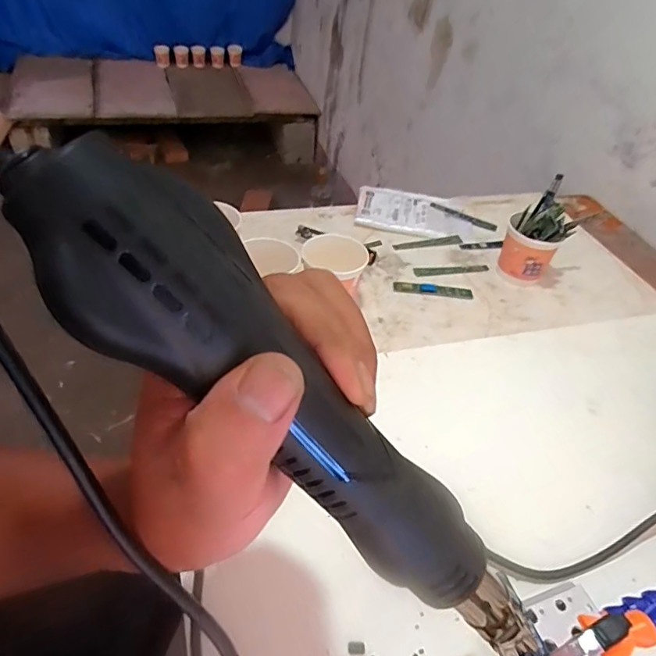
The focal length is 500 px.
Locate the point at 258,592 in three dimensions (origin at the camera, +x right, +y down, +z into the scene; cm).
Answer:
(-4.5, 17.0, 32.3)

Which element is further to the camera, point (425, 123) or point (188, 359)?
point (425, 123)

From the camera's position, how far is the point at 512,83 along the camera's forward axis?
1.01 meters

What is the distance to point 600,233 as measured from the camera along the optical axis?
780 mm

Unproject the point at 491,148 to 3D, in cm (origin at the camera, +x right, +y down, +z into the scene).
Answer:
(34.3, -37.5, 105.2)

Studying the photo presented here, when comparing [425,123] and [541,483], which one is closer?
[541,483]

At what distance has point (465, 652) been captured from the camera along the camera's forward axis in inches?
12.56

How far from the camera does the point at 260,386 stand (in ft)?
0.42

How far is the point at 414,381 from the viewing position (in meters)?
0.47

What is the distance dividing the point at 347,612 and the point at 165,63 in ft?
7.64

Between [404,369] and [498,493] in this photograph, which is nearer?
[498,493]

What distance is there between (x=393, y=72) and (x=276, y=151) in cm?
81.5

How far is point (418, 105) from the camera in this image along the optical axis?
1369 millimetres

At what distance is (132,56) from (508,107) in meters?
1.67

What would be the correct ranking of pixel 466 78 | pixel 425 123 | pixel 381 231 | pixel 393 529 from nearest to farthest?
pixel 393 529 → pixel 381 231 → pixel 466 78 → pixel 425 123

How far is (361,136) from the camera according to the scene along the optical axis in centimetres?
167.8

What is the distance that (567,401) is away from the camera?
1.548ft

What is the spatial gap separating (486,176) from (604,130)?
0.838ft

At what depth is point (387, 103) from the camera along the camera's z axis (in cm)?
150.9

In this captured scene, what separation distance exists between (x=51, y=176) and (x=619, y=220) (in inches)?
34.12

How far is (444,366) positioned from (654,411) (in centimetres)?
20.0

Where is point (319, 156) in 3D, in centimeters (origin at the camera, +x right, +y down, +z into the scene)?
(-3.4, -70.4, 206.2)

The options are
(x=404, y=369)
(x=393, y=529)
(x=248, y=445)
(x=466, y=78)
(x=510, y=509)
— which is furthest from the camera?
(x=466, y=78)
